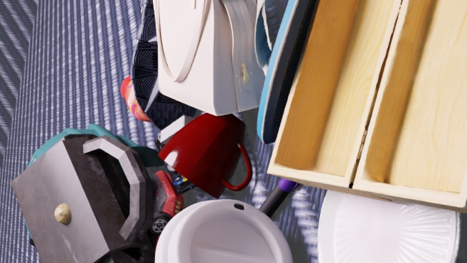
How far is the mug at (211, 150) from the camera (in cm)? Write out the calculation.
Edge pixels: (158, 155), (248, 156)
Real size ≈ 10.3 cm
Size in pixels = √((248 − 158)² + (156 − 155)²) = 90 px
Focal length ≈ 650 px
Distance from the camera = focal length × real size ÷ size in pixels = 650 × 10.3 ÷ 90 = 74.4 cm
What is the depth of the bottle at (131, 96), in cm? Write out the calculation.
Edge pixels: (125, 77), (145, 122)
Real size ≈ 8.1 cm
Size in pixels = √((145 − 125)² + (122 − 77)²) = 49 px
Distance from the camera = focal length × real size ÷ size in pixels = 650 × 8.1 ÷ 49 = 107.4 cm
